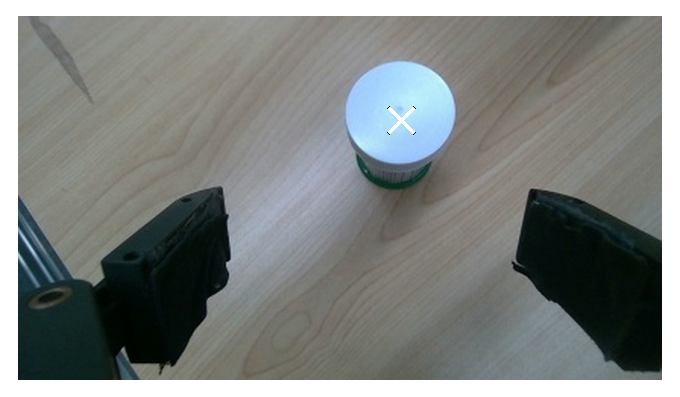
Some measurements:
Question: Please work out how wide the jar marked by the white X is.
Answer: 38 mm.

